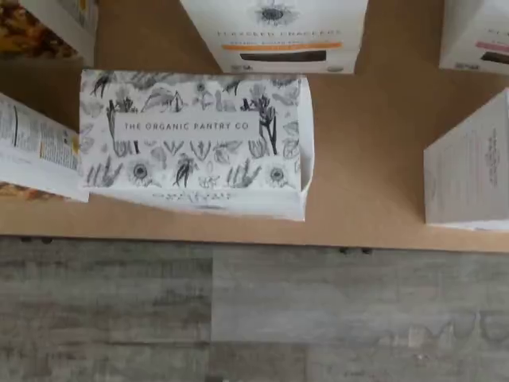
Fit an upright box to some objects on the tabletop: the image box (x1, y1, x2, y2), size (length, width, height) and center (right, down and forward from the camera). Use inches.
- white patterned box: [80, 70, 314, 220], [4.9, 2.5, 7.6], [-0.8, -0.6, 13.1] in

